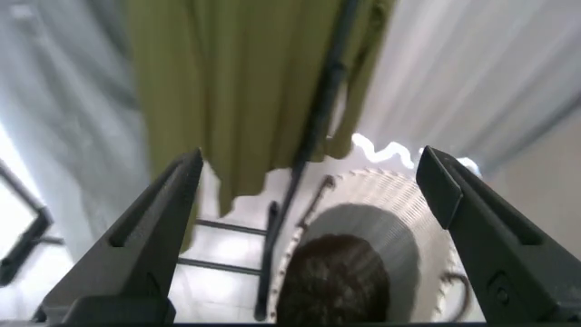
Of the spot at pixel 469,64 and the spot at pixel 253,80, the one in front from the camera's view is the spot at pixel 253,80.
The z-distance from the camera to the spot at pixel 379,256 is 92.8 cm.
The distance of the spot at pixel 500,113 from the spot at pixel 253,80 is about 122.0 cm.
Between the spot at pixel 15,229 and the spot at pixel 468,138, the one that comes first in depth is the spot at pixel 15,229.
